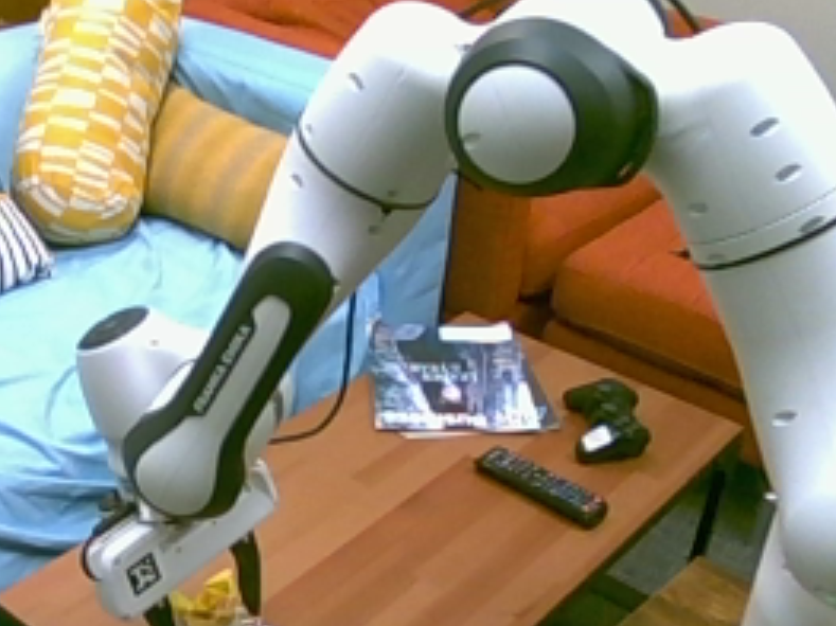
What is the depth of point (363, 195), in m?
0.851
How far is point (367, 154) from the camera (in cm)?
83.0
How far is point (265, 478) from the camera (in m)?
1.183
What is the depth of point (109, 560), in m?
1.094
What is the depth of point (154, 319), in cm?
104.4
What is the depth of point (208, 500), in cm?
96.2
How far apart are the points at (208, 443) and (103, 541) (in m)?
0.206
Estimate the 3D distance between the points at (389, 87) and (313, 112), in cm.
7.0
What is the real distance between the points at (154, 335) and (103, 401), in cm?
7.2
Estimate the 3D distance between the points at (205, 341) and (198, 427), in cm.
12.3
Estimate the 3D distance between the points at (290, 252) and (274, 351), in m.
0.073
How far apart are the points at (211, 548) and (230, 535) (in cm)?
2.4
